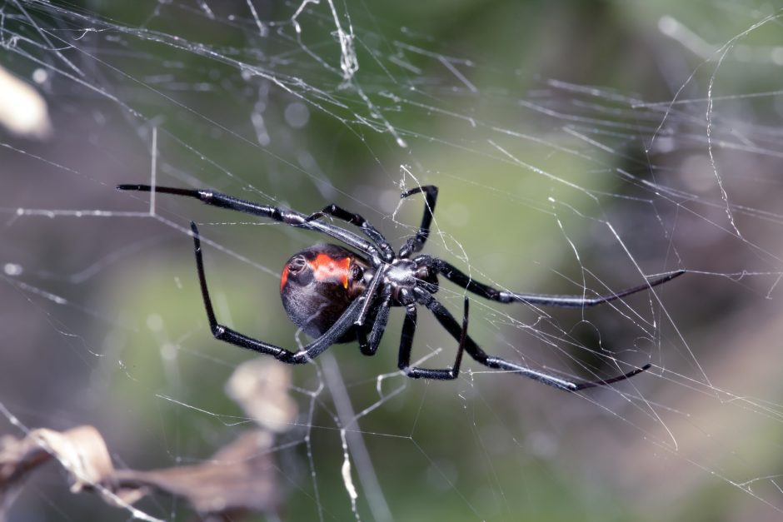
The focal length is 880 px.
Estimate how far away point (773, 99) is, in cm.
7.8
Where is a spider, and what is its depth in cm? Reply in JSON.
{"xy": [375, 289], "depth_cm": 6.0}
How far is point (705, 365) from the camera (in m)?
0.076
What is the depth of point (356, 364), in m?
0.076
